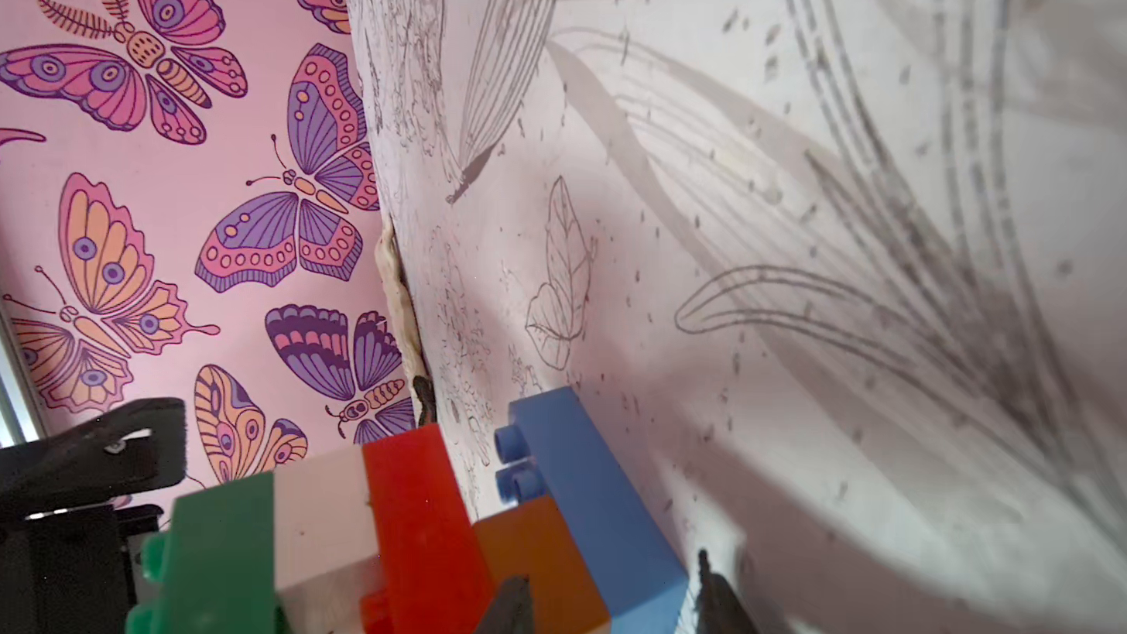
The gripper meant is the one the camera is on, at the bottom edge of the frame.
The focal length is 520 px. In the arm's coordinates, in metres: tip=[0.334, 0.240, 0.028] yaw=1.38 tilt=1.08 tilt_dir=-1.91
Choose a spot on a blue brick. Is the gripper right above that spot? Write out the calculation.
Blue brick: at (631, 559)
Going straight down, the gripper lands at: (708, 562)
Error right in the image: about -0.013 m
Error up in the image: about -0.006 m
Image right, in the arm's axes = (cos(yaw), sin(yaw)) = (cos(1.38), sin(1.38)) = (0.190, 0.982)
Image up, in the arm's axes = (-sin(yaw), cos(yaw)) = (-0.982, 0.190)
Move = error right * image right + error up * image up = -0.013 * (0.190, 0.982) + (-0.006) * (-0.982, 0.190) = (0.003, -0.014) m
Target = tip + move = (0.334, 0.240) + (0.003, -0.014) = (0.337, 0.226) m
Distance to move = sqrt(0.003^2 + (-0.014)^2) = 0.014 m
Lined up (within 0.02 m)? 0.014 < 0.02, so yes
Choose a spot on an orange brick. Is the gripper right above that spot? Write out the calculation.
Orange brick: at (527, 546)
Going straight down, the gripper lands at: (708, 562)
Error right in the image: about -0.025 m
Error up in the image: about -0.003 m
Image right, in the arm's axes = (cos(yaw), sin(yaw)) = (cos(1.38), sin(1.38)) = (0.190, 0.982)
Image up, in the arm's axes = (-sin(yaw), cos(yaw)) = (-0.982, 0.190)
Move = error right * image right + error up * image up = -0.025 * (0.190, 0.982) + (-0.003) * (-0.982, 0.190) = (-0.002, -0.025) m
Target = tip + move = (0.334, 0.240) + (-0.002, -0.025) = (0.332, 0.215) m
Distance to move = sqrt((-0.002)^2 + (-0.025)^2) = 0.025 m
Lined up (within 0.02 m)? 0.025 >= 0.02, so no
